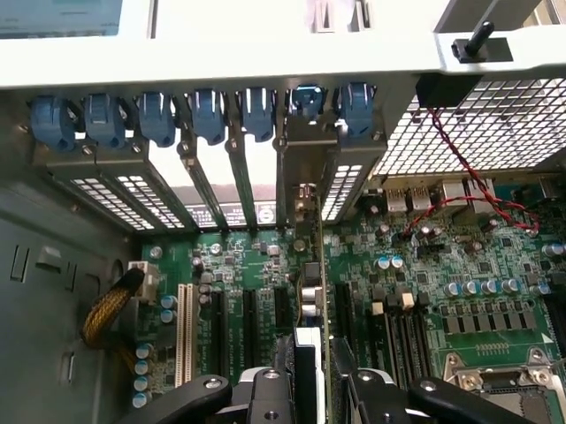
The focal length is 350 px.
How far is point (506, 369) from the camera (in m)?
0.218
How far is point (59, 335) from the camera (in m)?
0.159
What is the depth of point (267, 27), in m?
0.329
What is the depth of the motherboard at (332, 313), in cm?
23.4
